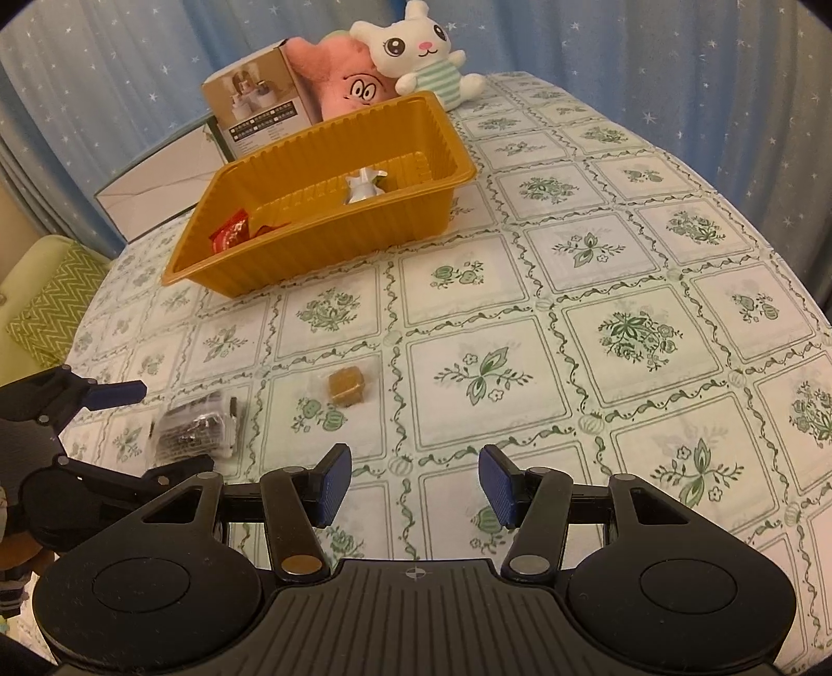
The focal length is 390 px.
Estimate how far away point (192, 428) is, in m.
0.226
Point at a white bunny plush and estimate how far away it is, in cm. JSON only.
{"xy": [411, 50], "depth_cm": 39.1}
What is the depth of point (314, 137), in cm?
37.0
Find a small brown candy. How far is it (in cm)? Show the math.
Pixel: (348, 381)
Edges: (342, 369), (351, 405)
Size in the image = √((351 - 342)² + (405 - 369)²) = 37 px
Physical size ≈ 2.3 cm
Depth = focal length · physical size / size in the image = 390 · 2.3 / 37 = 24.2 cm
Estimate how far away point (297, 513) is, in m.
0.073
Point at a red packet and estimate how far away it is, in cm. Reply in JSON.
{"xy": [232, 233], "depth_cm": 30.2}
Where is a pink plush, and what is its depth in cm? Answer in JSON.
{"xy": [345, 80], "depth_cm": 44.2}
